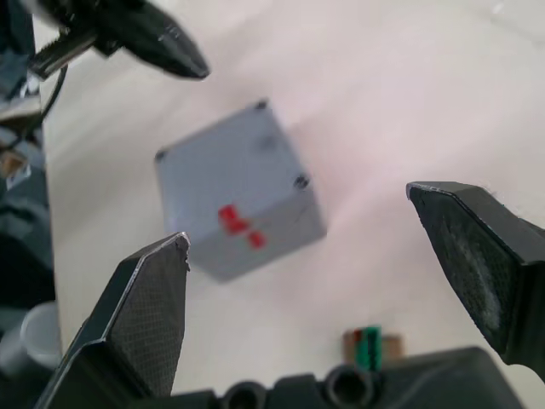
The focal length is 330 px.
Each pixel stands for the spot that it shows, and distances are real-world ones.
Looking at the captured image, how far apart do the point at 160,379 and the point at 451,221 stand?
0.255 ft

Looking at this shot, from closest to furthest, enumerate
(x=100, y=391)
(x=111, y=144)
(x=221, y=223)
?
(x=100, y=391) < (x=221, y=223) < (x=111, y=144)

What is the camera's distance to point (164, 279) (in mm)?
86

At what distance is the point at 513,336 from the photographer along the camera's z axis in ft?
0.213

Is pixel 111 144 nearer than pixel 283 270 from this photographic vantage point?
No

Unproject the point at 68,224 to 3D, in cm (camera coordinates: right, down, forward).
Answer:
(-14.6, 1.6, 23.4)

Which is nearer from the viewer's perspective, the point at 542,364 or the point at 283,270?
the point at 542,364

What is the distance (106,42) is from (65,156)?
0.111 m

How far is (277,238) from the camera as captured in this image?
17.6 centimetres

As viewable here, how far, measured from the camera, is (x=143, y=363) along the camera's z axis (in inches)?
2.69

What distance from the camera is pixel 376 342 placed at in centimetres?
15.6

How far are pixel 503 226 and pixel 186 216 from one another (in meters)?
0.122

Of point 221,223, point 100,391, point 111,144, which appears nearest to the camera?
point 100,391

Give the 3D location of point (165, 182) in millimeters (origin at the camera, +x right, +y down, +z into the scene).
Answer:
(-53, -9, 163)

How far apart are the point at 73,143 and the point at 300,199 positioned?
22.6 cm

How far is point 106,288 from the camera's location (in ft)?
0.232

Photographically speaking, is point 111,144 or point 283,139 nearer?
point 283,139

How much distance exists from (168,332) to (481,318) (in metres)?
0.073

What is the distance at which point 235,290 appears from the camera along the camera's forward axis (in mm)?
187

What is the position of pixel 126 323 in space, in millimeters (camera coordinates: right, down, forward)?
(-30, 24, 66)

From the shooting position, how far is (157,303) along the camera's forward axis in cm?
7.9

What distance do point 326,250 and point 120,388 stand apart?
14.1cm

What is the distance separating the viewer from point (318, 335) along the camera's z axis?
0.165 metres
